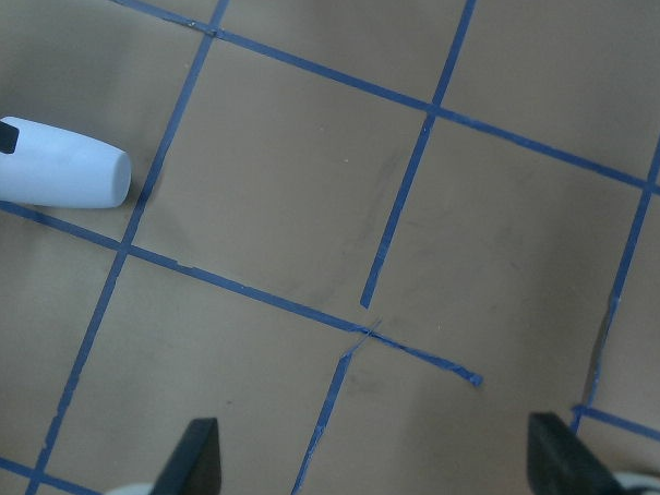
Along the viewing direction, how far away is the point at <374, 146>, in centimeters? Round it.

52 centimeters

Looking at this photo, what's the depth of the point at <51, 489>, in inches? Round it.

19 inches

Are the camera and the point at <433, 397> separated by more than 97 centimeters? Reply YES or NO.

NO

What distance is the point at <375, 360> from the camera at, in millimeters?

506 millimeters

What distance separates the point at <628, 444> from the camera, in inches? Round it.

20 inches

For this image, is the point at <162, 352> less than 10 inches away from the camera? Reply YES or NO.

NO

